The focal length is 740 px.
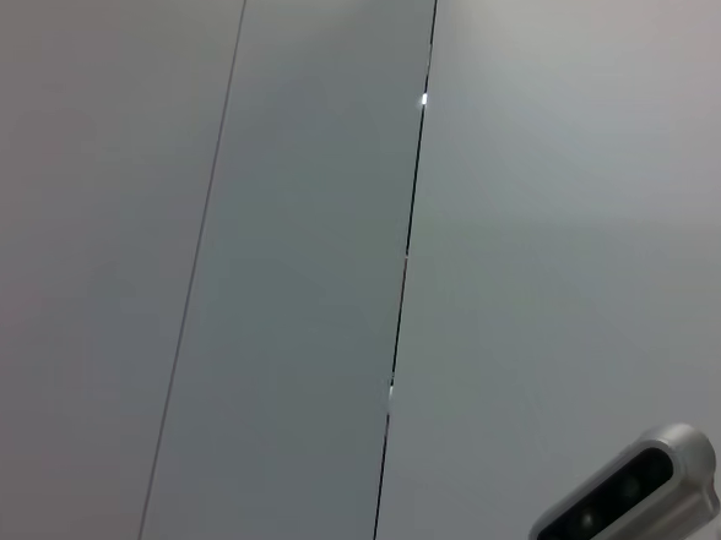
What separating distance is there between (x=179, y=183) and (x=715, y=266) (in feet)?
1.791

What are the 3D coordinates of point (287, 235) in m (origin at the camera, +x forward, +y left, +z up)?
(0.638, 0.062, 0.029)

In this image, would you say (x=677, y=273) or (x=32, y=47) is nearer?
(x=32, y=47)

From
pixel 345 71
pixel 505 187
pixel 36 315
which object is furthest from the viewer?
pixel 505 187

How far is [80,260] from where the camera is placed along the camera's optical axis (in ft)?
1.402

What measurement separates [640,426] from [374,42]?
0.485 meters

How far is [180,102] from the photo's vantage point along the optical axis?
51.6cm

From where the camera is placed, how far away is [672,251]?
78.2 centimetres

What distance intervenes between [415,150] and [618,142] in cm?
23.2

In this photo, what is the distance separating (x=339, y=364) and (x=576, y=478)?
0.267 metres

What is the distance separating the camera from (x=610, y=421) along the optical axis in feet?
2.486

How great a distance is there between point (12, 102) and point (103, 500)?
0.753ft

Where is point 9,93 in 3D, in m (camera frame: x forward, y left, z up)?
(0.389, 0.182, 0.092)

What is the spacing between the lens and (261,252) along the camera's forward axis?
601 mm

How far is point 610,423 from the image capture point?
0.758m

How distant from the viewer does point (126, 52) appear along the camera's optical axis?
18.52 inches

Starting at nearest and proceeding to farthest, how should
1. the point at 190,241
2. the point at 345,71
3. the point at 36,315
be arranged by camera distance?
the point at 36,315 < the point at 190,241 < the point at 345,71

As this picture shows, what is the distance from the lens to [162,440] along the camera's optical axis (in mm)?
486

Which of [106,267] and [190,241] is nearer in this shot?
[106,267]

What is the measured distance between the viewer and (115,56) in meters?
0.461

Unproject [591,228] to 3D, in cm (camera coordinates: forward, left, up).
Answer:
(81.8, -25.0, 4.5)

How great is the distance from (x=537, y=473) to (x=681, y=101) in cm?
42.8

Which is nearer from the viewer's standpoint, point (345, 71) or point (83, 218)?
point (83, 218)
